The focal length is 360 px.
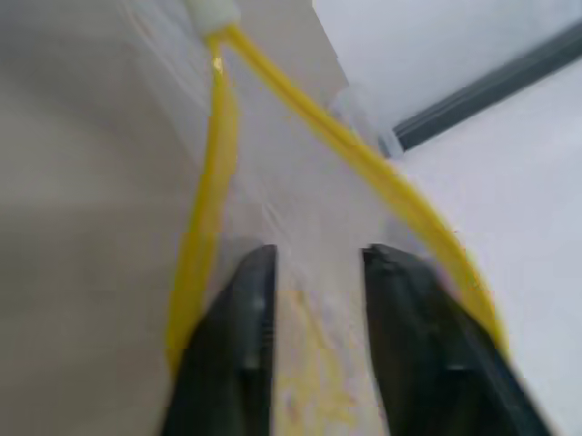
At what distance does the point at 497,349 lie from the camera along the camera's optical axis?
0.064m

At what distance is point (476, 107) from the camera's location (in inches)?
25.46

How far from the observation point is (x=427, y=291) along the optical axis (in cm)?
7.0

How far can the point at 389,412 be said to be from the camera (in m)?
0.073

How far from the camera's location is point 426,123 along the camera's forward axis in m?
0.682

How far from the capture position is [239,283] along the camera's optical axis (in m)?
0.076

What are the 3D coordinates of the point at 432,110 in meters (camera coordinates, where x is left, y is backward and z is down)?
(-0.283, -0.688, -0.210)

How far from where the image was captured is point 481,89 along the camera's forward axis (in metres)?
0.640

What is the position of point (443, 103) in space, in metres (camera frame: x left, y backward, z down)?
(-0.300, -0.679, -0.221)

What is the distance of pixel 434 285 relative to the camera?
0.071 metres

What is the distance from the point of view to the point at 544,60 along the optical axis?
1.916ft
